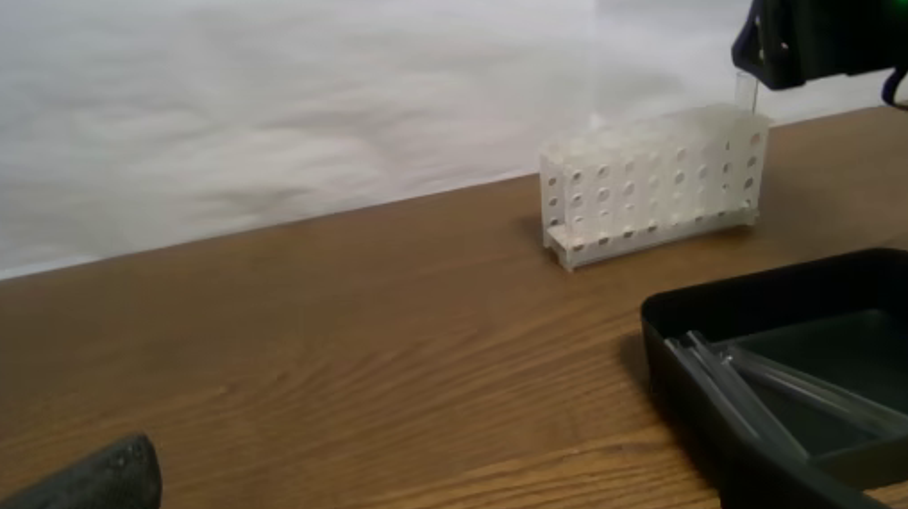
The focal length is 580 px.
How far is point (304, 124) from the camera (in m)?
0.59
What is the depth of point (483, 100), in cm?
60.9
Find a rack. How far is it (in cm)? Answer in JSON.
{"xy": [655, 186], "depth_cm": 46.5}
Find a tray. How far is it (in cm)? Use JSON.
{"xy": [683, 322], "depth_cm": 36.1}
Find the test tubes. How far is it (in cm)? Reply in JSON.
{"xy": [799, 386], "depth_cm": 33.0}
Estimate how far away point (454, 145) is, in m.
0.63
